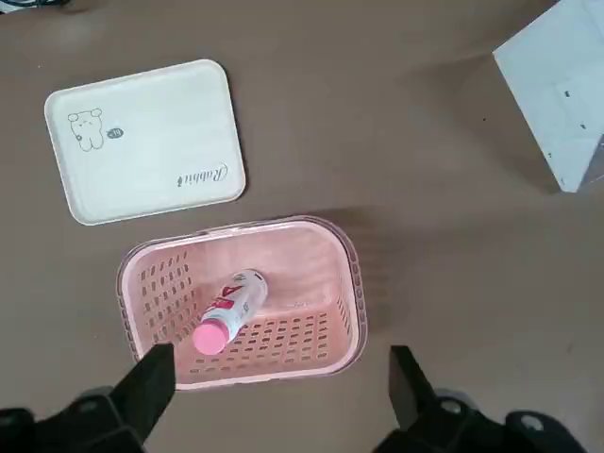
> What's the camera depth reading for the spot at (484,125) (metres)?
Roughly 0.551 metres.
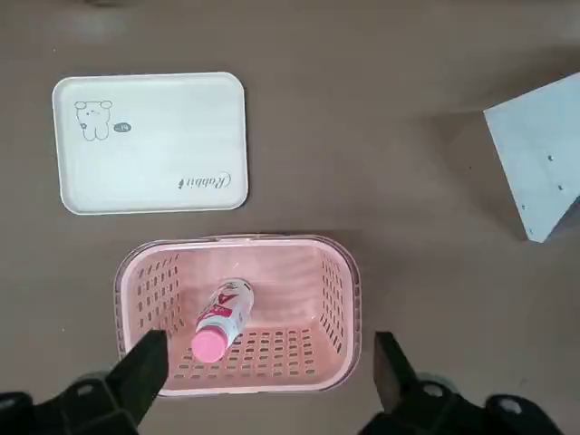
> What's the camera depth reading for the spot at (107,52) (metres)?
Roughly 0.564 metres.
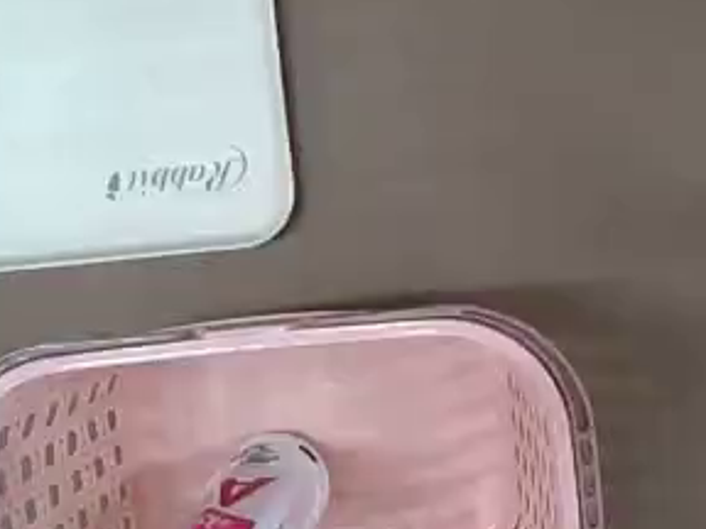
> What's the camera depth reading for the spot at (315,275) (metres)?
Roughly 0.596 metres.
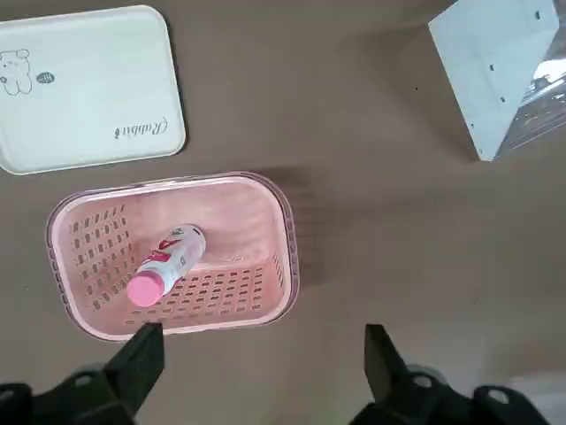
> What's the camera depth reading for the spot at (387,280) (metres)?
Roughly 0.617 metres.
